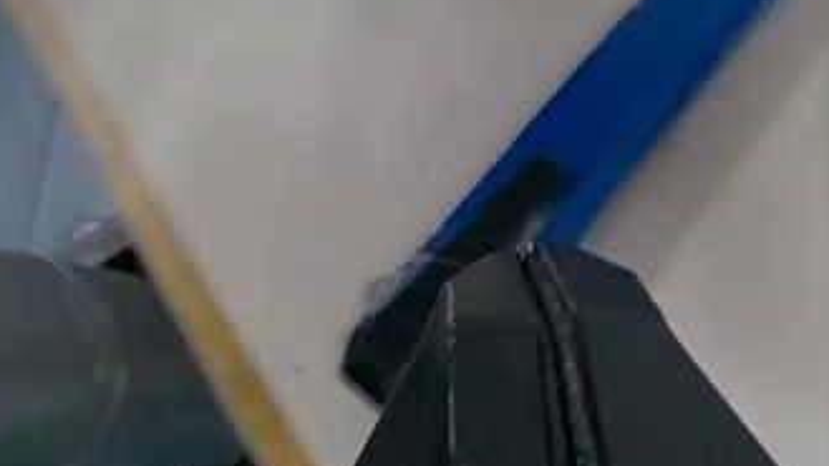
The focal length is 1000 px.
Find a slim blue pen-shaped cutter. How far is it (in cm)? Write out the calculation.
Position in the image: (555, 177)
Endpoints: (634, 8), (710, 74)
Apparent size = √((710 − 634)² + (74 − 8)²) = 101 px
Real size ≈ 1.4 cm
Distance from the camera = focal length × real size / apparent size = 1000 × 1.4 / 101 = 13.9 cm
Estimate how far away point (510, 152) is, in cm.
13.4
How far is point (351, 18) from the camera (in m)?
0.166
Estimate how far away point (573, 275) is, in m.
0.081
